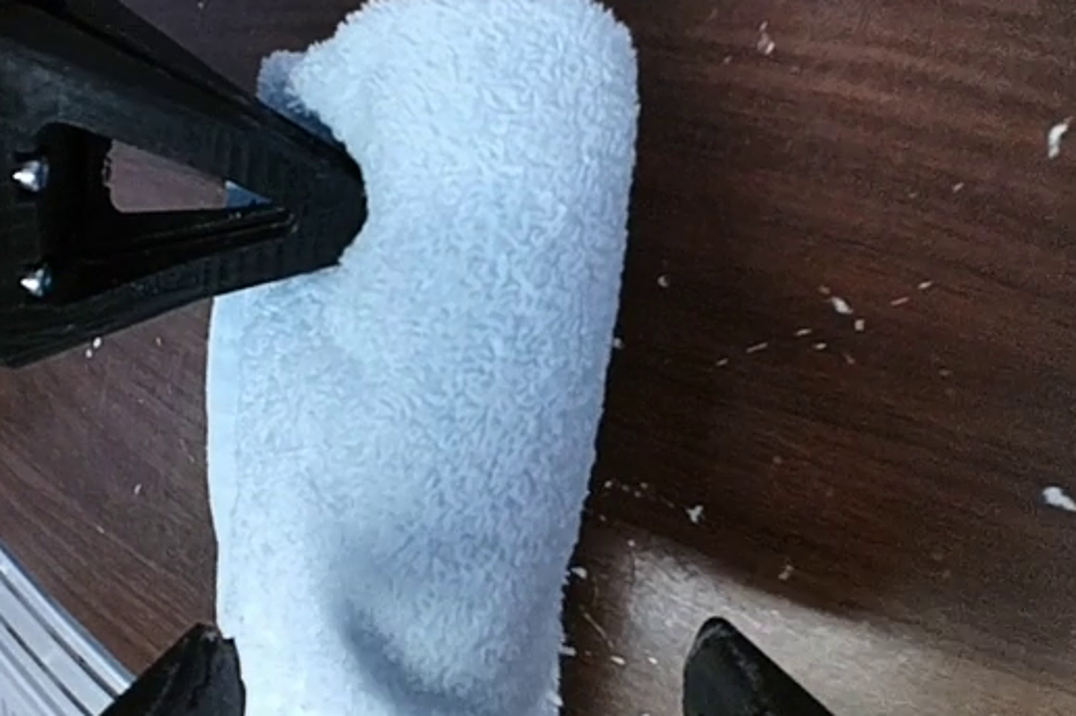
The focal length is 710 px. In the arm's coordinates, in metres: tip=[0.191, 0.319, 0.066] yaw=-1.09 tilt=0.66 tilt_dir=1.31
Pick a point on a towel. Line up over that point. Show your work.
Towel: at (406, 394)
Spot straight below the gripper: (524, 607)
Gap right in the picture ≈ -0.016 m
Gap up in the picture ≈ 0.038 m
Picture right, in the arm's axes = (cos(yaw), sin(yaw)) = (cos(-1.09), sin(-1.09)) = (0.462, -0.887)
Picture up, in the arm's axes = (-sin(yaw), cos(yaw)) = (0.887, 0.462)
Move = gap right × picture right + gap up × picture up = -0.016 × (0.462, -0.887) + 0.038 × (0.887, 0.462) = (0.026, 0.032) m
Goal = tip + move = (0.191, 0.319) + (0.026, 0.032) = (0.217, 0.351) m
Length of the move = √(0.026² + 0.032²) = 0.041 m
Already lined up (within 0.02 m)? 0.041 ≥ 0.02, so no
